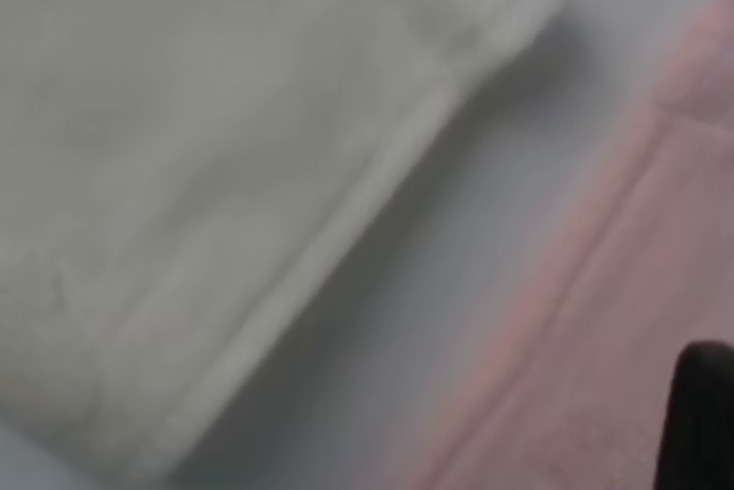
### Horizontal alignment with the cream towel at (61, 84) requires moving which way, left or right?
Left.

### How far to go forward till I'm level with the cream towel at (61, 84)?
Around 6.3 centimetres forward.

